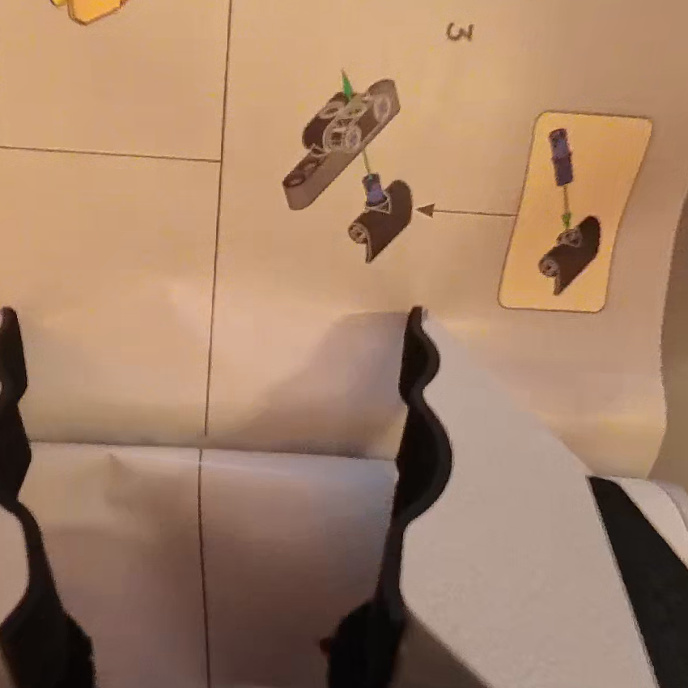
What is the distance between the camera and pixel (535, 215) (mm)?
Maybe 158 millimetres.
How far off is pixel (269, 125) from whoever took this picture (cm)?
It's 14.3 centimetres away.
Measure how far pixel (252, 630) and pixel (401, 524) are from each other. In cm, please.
About 7.9 centimetres apart.
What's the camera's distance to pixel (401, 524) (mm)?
83 millimetres or so.
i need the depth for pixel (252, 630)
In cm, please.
Looks like 14.4 centimetres.
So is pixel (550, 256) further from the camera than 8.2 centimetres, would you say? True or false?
true
